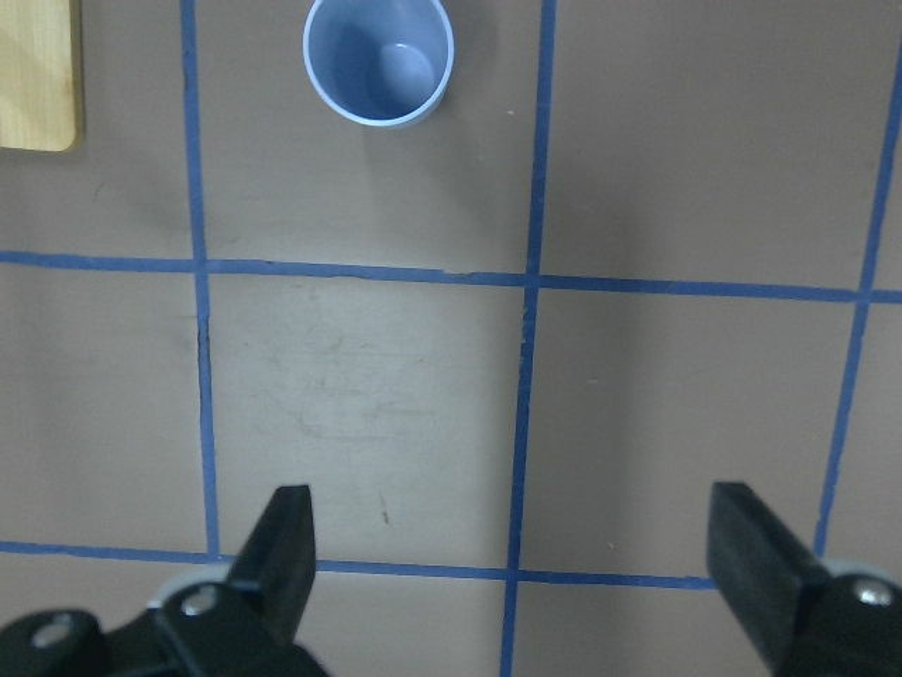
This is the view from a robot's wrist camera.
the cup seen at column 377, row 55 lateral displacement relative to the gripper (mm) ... left 76
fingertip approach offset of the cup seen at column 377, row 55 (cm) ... 32.2
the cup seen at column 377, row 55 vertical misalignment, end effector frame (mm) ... up 164
